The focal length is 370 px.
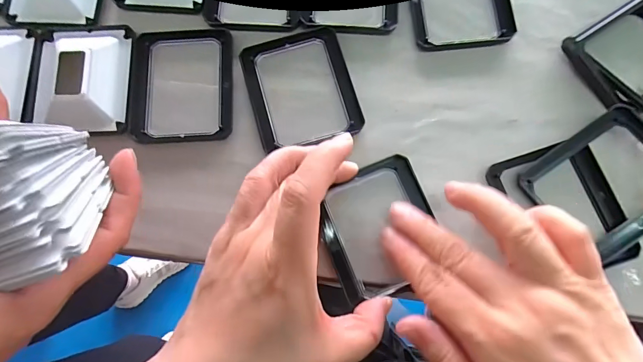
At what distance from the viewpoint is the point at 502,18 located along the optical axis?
259mm

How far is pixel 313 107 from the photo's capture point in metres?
0.255

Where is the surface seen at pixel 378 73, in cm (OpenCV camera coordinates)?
(3.9, -7.4, 25.5)

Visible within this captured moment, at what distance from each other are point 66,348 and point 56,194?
0.770 m

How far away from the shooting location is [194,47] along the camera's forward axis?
26.4 centimetres

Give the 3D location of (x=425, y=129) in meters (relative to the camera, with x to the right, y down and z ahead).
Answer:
(0.069, -0.035, 0.247)

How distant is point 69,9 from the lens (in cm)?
27.0

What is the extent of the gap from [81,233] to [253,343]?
88mm

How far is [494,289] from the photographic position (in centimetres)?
17.2

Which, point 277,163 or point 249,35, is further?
point 249,35

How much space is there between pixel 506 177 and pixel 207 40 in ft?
0.733

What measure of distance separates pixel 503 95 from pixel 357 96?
0.327 feet

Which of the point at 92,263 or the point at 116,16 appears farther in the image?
the point at 116,16

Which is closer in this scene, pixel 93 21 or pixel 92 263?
pixel 92 263

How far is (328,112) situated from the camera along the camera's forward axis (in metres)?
0.253

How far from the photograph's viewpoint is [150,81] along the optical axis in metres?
0.260

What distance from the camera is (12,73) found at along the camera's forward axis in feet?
0.839

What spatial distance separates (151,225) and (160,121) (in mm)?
71

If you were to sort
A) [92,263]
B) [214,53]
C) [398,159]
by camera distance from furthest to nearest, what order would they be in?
[214,53] > [398,159] > [92,263]

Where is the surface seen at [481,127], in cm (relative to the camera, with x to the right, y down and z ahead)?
(10.7, -3.5, 24.7)

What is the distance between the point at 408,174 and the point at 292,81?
0.103 meters

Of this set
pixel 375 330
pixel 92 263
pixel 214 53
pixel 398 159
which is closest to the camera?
pixel 92 263

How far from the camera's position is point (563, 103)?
0.792ft
